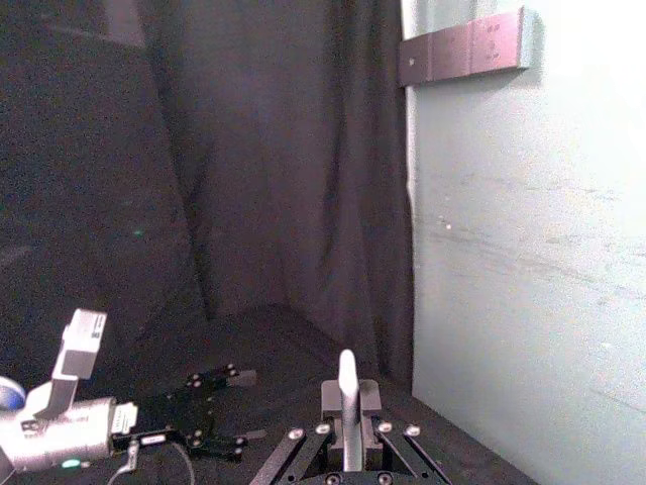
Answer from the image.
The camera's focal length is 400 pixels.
larger camera distance the point at [30, 72] or the point at [266, 119] = the point at [266, 119]
direct distance the point at [353, 341]–the point at [506, 347] = 14 inches
distance from camera to the point at [413, 146] = 35 inches
depth to the point at [353, 341] = 40 inches
the point at [383, 270] observed depth = 37 inches
the point at [506, 347] depth from viewpoint = 31 inches
the point at [136, 59] depth (from camera) = 27 inches
